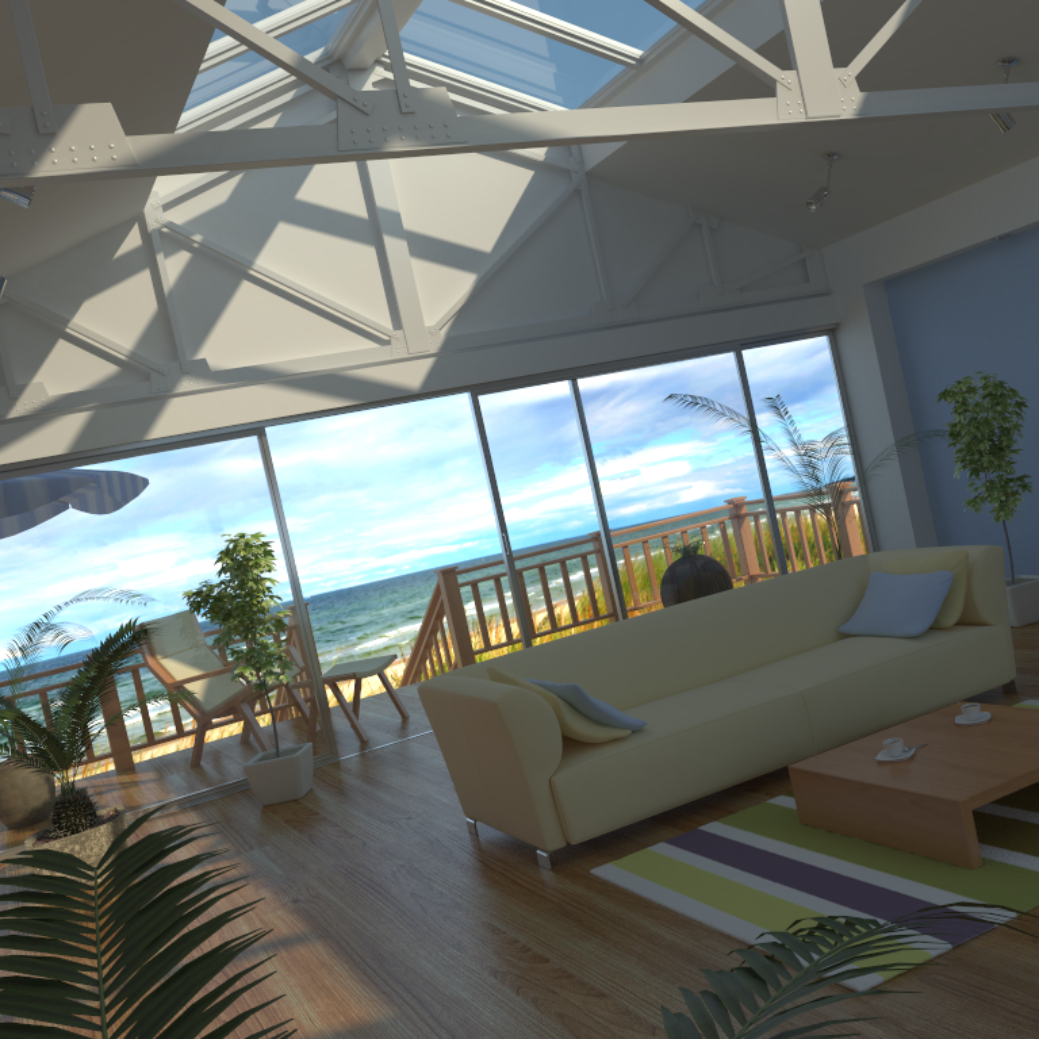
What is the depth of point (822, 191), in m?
7.159
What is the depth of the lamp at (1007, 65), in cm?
597.8
